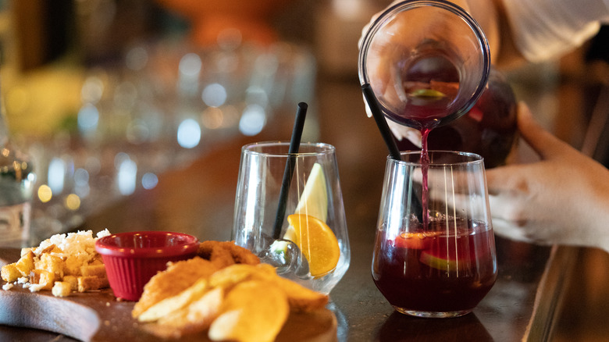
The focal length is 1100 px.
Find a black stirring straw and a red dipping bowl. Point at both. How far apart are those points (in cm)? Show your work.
Black stirring straw: at (290, 168), depth ≈ 79.2 cm
Red dipping bowl: at (141, 258), depth ≈ 74.3 cm
Offset in the image plane ≈ 11.6 cm
Depth offset = 79.2 - 74.3 = 4.9 cm
Distance = √(offset in the image plane² + depth offset²) = √(11.6² + 4.9²) = 12.6 cm
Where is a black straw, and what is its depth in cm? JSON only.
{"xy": [388, 138], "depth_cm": 77.7}
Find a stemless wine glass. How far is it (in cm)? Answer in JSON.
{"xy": [437, 243], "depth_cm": 75.2}
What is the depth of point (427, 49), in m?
0.868
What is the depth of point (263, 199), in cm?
79.6
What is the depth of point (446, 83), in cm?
85.1
